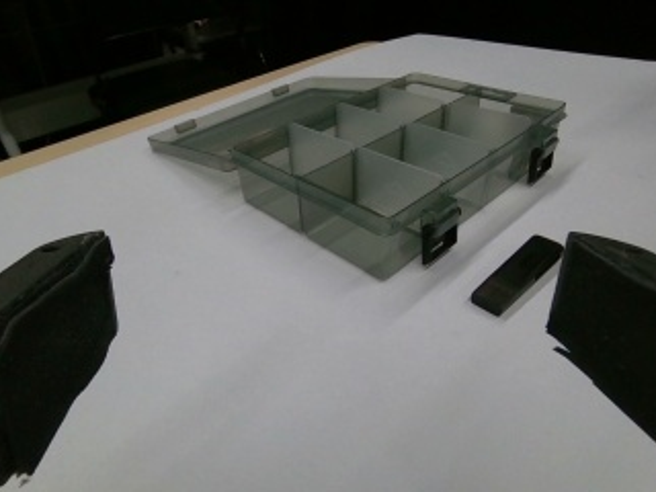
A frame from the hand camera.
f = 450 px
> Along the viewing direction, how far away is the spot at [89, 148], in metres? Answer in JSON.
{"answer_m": 0.390}
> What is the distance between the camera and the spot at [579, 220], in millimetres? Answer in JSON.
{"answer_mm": 278}
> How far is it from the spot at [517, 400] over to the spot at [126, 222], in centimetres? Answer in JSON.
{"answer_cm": 25.2}
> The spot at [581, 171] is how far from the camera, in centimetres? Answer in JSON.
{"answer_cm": 32.7}
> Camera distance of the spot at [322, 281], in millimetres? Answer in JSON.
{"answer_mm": 241}
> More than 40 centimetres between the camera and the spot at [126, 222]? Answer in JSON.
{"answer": false}
